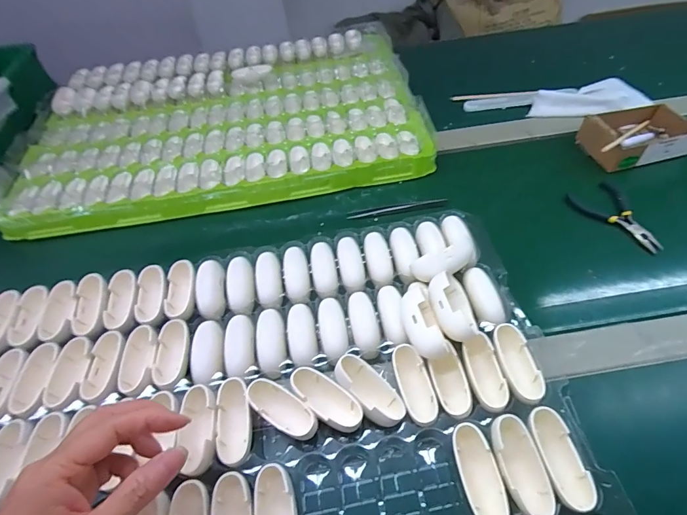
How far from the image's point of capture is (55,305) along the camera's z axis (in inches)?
16.46

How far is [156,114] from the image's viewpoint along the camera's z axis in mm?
638

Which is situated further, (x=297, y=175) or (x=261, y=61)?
(x=261, y=61)

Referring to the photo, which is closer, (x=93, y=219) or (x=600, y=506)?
(x=600, y=506)

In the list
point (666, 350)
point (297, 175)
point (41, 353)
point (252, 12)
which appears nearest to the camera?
point (666, 350)

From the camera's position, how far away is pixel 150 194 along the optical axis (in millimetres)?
516

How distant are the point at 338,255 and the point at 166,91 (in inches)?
18.65

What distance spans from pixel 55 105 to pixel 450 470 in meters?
0.796

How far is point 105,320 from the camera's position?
402 millimetres

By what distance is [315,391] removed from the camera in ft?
1.060

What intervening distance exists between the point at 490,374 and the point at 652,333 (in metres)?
0.163

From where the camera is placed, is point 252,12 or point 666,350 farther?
point 252,12

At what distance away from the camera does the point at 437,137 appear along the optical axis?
54.4cm

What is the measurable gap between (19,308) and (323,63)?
58.9 centimetres

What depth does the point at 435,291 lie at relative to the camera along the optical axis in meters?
0.353

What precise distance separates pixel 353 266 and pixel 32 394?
0.323 metres

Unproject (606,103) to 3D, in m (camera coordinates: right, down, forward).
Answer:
(0.395, -0.231, 0.559)

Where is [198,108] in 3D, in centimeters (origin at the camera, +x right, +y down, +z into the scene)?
(-24.1, -24.7, 64.2)

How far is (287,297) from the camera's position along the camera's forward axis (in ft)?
1.335

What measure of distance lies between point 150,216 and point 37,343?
198 millimetres

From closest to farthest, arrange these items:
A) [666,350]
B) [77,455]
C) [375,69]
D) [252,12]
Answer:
[77,455] → [666,350] → [375,69] → [252,12]

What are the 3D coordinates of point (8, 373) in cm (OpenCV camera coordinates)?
(-32.2, 11.2, 37.5)

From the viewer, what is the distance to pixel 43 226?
0.493 metres
